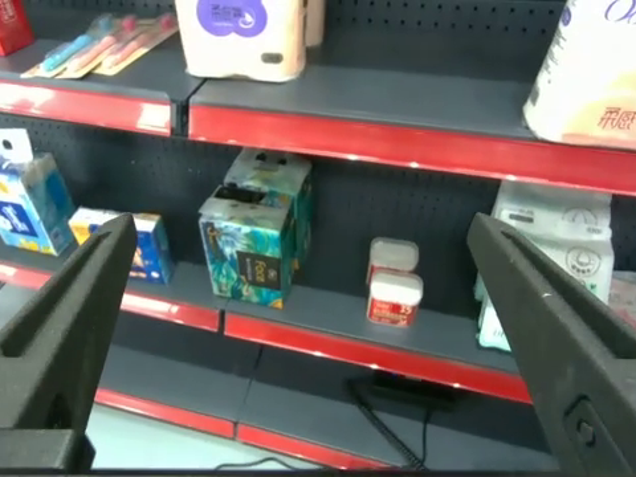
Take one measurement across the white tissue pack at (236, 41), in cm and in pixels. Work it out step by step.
Physical span ≈ 15.0 cm
Opposite edges: (182, 41), (305, 41)
Span in pixels = 305 - 182 = 123 px
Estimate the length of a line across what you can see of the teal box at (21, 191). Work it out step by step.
Physical span ≈ 19.2 cm
Opposite edges: (4, 157), (52, 253)
Span in pixels = sqrt((52 - 4)^2 + (253 - 157)^2) = 107 px
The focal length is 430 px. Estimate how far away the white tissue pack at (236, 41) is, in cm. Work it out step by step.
Depth = focal length * physical span / span in pixels = 430 * 15.0 / 123 = 52.4 cm
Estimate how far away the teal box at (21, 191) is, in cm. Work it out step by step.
Depth = focal length * physical span / span in pixels = 430 * 19.2 / 107 = 77.2 cm
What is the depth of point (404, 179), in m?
0.797
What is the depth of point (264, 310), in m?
0.755
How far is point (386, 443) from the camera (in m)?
0.922
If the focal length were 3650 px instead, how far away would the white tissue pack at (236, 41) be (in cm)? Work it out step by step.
Depth = focal length * physical span / span in pixels = 3650 * 15.0 / 123 = 445.1 cm
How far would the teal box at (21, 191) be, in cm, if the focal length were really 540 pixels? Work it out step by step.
Depth = focal length * physical span / span in pixels = 540 * 19.2 / 107 = 96.9 cm
